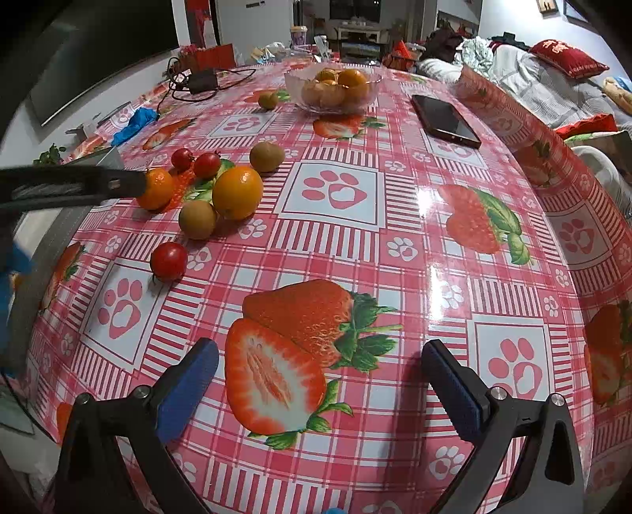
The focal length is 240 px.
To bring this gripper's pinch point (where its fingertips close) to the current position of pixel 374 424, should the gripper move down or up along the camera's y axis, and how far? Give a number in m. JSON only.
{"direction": "down", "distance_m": 0.033}

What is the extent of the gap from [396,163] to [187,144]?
23.1 centimetres

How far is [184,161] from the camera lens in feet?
0.62

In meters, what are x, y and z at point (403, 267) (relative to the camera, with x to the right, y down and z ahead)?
(0.050, -0.001, 0.136)

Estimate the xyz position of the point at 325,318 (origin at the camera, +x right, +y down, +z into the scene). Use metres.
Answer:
(0.004, 0.024, 0.120)

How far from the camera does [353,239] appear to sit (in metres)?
0.15

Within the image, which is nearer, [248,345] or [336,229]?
[248,345]

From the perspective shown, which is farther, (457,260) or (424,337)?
(457,260)

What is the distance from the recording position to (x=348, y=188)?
0.566 ft

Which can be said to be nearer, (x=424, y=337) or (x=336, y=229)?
(x=424, y=337)

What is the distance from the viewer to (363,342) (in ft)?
0.37

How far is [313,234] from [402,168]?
0.11 m

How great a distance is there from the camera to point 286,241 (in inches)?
5.73

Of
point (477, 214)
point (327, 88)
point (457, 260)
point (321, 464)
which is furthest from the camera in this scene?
point (327, 88)

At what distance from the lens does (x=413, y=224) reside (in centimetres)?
15.5

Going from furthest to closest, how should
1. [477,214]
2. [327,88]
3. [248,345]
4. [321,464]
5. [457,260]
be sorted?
[327,88] → [477,214] → [457,260] → [248,345] → [321,464]

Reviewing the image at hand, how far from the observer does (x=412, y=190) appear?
17.4 cm

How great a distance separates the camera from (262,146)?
0.17m

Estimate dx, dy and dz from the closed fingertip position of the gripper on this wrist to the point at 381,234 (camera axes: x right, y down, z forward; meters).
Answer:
(0.039, -0.059, 0.020)

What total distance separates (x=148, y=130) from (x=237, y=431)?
0.44 meters

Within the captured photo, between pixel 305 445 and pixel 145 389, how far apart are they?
0.227ft

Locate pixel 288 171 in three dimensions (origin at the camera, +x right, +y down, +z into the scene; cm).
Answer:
(-2.5, -8.0, 18.5)

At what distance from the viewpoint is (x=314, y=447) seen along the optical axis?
86 mm

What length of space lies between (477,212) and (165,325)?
0.23 m

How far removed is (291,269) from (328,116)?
22.1 centimetres

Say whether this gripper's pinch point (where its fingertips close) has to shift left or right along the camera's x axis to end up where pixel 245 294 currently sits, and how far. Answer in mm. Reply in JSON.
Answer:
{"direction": "left", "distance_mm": 40}

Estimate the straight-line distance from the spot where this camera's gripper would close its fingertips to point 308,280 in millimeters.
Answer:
32
